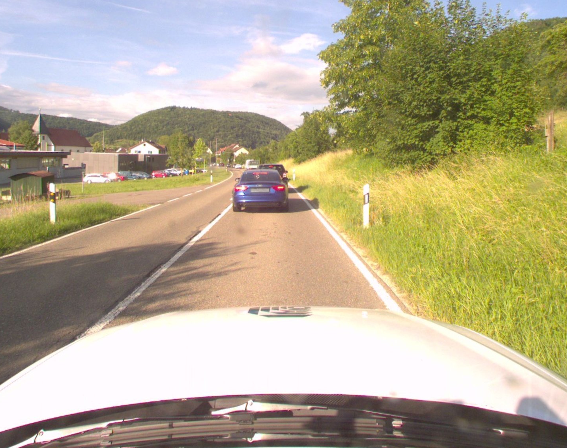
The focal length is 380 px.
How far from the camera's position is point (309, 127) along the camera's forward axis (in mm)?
55163

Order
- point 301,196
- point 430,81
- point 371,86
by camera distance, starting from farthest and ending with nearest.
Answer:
1. point 371,86
2. point 301,196
3. point 430,81

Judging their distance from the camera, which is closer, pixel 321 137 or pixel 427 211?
pixel 427 211

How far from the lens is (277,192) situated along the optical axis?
1170 centimetres

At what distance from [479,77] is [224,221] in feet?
41.4

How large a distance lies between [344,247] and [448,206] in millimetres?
2625

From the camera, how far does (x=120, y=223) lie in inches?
400

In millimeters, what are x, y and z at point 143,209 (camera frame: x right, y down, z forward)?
(-4860, -510, 13289)

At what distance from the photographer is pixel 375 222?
353 inches

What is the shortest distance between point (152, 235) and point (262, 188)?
4125 millimetres

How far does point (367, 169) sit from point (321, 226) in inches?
500

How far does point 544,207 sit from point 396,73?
35.2 ft

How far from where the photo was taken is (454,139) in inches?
611

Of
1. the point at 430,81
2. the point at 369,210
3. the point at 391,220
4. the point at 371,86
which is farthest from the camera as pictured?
the point at 371,86

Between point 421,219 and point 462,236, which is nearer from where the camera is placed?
point 462,236

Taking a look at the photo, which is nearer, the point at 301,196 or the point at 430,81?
the point at 430,81

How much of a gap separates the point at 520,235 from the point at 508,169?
12.0 feet

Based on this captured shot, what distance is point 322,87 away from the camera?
24.7 metres

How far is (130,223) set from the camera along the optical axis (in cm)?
1024

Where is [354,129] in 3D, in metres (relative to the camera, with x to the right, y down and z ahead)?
(4.35, -5.75, 23.08)

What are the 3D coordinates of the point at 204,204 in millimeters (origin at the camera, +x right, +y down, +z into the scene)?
(-3070, -757, 14785)

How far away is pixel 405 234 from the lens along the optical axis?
741 centimetres

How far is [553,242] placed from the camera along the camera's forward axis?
5082 mm
